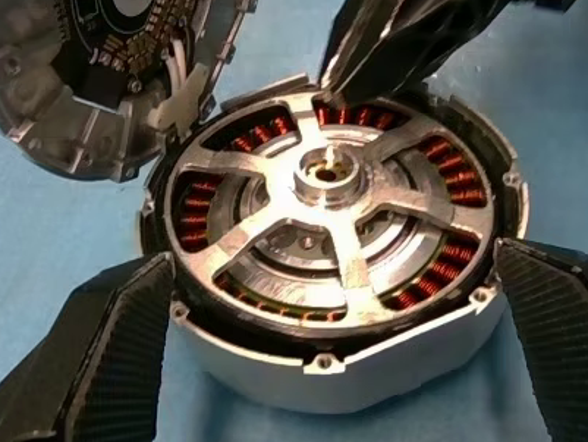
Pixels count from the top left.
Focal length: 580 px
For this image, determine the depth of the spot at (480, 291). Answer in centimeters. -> From the lens, the spot at (480, 291) is about 11.6 cm away.
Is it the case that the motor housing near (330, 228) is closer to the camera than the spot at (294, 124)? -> Yes.
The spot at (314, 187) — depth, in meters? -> Looking through the camera, the spot at (314, 187) is about 0.129 m away.
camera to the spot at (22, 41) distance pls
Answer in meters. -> The spot at (22, 41) appears at a camera distance of 0.096 m.
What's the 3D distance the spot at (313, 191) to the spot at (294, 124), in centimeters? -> The distance of the spot at (313, 191) from the spot at (294, 124) is about 3.0 cm.
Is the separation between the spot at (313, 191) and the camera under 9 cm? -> No.
